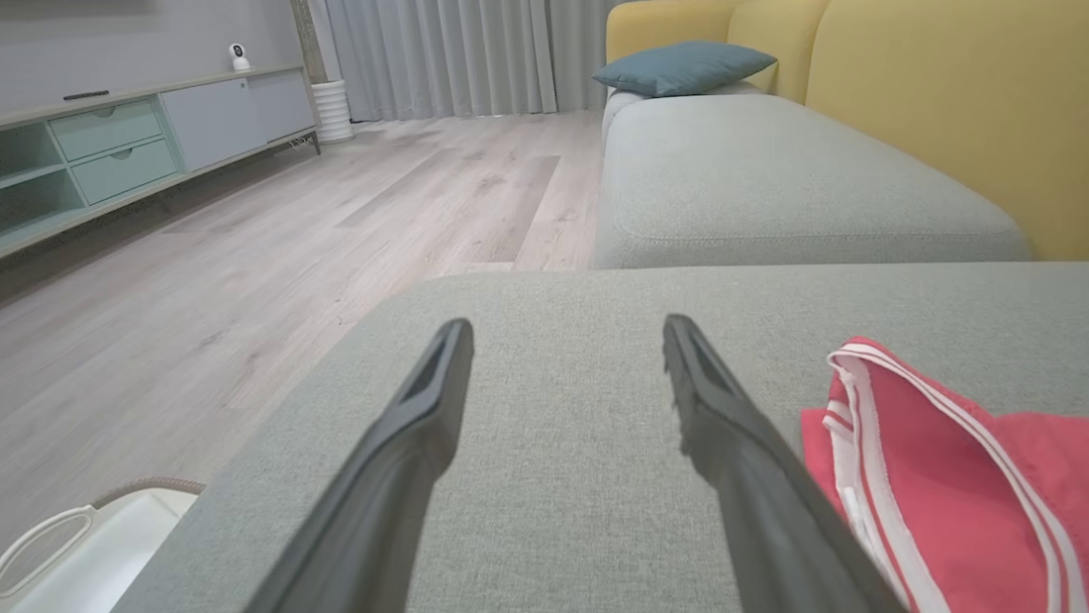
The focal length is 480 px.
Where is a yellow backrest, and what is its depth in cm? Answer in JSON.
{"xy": [1007, 58], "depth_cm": 68.6}
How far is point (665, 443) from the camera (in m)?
0.27
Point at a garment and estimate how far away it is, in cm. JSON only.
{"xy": [1021, 514], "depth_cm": 18.7}
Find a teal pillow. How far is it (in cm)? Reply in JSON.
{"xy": [695, 66], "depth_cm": 160.3}
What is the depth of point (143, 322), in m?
1.22
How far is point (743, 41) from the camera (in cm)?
215.3
